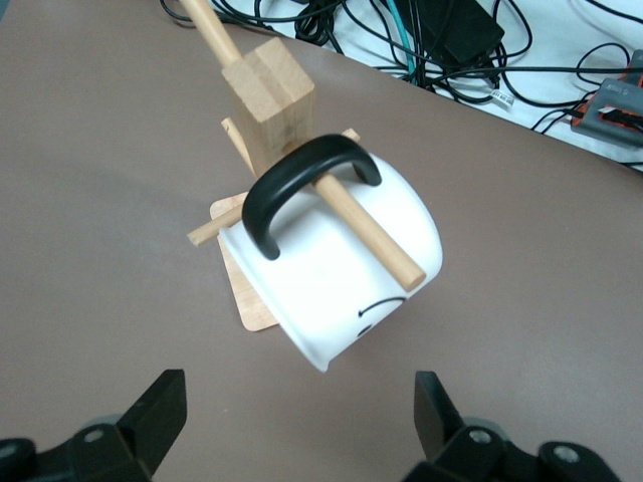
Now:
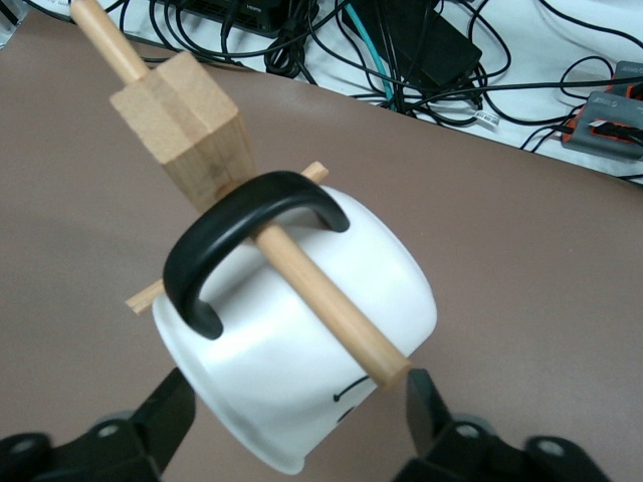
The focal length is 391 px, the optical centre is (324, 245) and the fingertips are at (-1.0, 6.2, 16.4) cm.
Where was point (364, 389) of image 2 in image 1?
[382, 311]
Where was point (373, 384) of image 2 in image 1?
[390, 306]
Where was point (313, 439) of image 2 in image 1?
[339, 346]
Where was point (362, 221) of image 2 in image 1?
[391, 178]
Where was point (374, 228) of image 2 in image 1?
[400, 184]
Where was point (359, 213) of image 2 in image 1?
[389, 172]
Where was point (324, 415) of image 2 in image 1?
[349, 326]
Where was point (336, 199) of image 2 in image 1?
[373, 159]
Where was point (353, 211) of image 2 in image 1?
[384, 170]
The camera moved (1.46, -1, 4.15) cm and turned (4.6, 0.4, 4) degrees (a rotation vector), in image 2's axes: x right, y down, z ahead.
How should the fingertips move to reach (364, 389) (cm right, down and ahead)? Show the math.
Same point in image 1: (382, 311)
Lens distortion: small
With the camera's turn undone = (382, 311) rotated by (-4.6, -0.4, -4) degrees = (386, 339)
Disparity in y = 339 − 389 = -50 px
Pixels from centre = 339 − 245 = 94 px
Depth = (focal length × move down − pixels from centre × move ahead) ÷ disparity = (391 × (-1) − 94 × 4.15) ÷ (-50) = (-391 − 390.1) ÷ (-50) = -781.1 ÷ (-50) = 15.6 cm
Right of the camera = (x − centre x) × depth ÷ focal length = (364 − 324) × 15.6 ÷ 391 = 1.6 cm
Down from the camera = (y − centre y) × depth ÷ focal length = (389 − 245) × 15.6 ÷ 391 = 5.7 cm
From the fingertips = (right, down, depth) − fingertips = (1.6, 5.7, 15.6) − (-1.0, 6.2, 16.4) = (2.6, -0.5, -0.8) cm
Would closing now pinch that exact spot? maybe
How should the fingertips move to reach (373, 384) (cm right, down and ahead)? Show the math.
Same point in image 1: (390, 306)
Lens distortion: small
With the camera's turn undone = (390, 306) rotated by (-4.6, -0.4, -4) degrees = (393, 334)
Disparity in y = 334 − 384 = -50 px
Pixels from centre = 334 − 245 = 89 px
Depth = (focal length × move down − pixels from centre × move ahead) ÷ disparity = (391 × (-1) − 89 × 4.15) ÷ (-50) = (-391 − 369.35) ÷ (-50) = -760.35 ÷ (-50) = 15.2 cm
Right of the camera = (x − centre x) × depth ÷ focal length = (373 − 324) × 15.2 ÷ 391 = 1.9 cm
Down from the camera = (y − centre y) × depth ÷ focal length = (384 − 245) × 15.2 ÷ 391 = 5.4 cm
From the fingertips = (right, down, depth) − fingertips = (1.9, 5.4, 15.2) − (-1.0, 6.2, 16.4) = (2.9, -0.8, -1.2) cm
Would closing now pinch that exact spot? maybe
